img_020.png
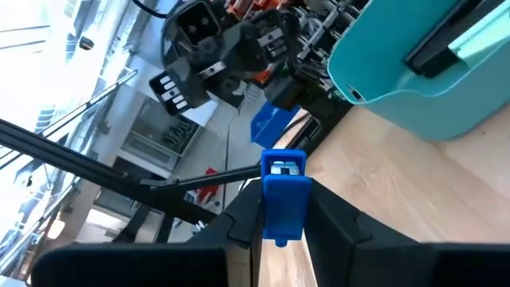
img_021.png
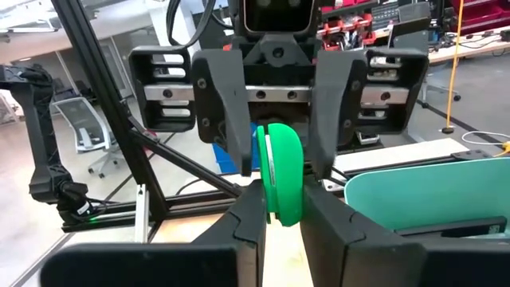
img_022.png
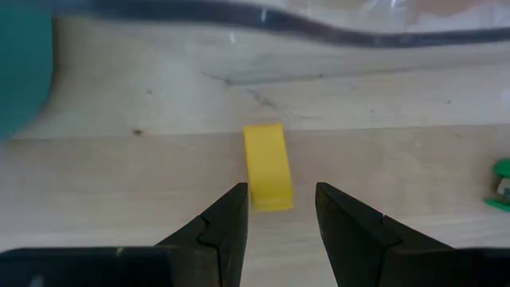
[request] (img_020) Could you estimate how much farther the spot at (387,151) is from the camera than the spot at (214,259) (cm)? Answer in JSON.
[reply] {"value_cm": 32.5}
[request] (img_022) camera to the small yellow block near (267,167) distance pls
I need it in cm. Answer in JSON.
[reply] {"value_cm": 10.8}
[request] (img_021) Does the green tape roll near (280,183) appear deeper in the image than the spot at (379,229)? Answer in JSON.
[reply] {"value": true}
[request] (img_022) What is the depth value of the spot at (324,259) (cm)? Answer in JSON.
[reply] {"value_cm": 13.6}
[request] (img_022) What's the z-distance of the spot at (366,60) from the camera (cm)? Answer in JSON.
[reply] {"value_cm": 12.5}
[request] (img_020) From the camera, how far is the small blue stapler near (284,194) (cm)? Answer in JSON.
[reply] {"value_cm": 8.8}
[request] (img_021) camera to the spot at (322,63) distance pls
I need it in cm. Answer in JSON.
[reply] {"value_cm": 14.4}
